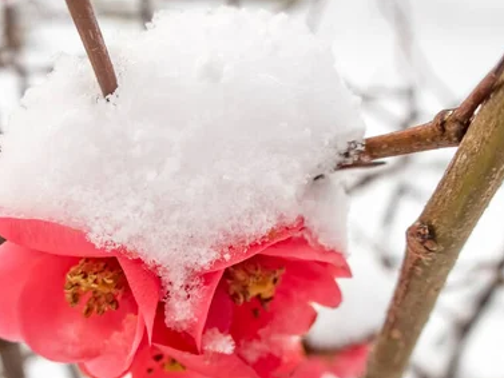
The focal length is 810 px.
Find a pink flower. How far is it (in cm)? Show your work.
Pixel: (257, 310)
Endpoints: (186, 366), (334, 251)
Apparent span = sqrt((334 - 186)^2 + (366 - 251)^2) = 187 px
Physical span ≈ 3.8 cm
Depth = focal length * physical span / apparent span = 810 * 3.8 / 187 = 16.5 cm
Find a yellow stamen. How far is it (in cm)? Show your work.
Pixel: (252, 282)
Endpoints: (227, 282), (280, 282)
Apparent span = 280 - 227 = 53 px
Physical span ≈ 1.0 cm
Depth = focal length * physical span / apparent span = 810 * 1.0 / 53 = 15.3 cm
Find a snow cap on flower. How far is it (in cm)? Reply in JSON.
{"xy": [185, 144], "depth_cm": 14.5}
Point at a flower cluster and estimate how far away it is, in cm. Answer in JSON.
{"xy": [135, 317], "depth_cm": 16.1}
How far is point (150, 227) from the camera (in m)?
0.14
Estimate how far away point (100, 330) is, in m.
0.17
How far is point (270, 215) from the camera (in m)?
0.14
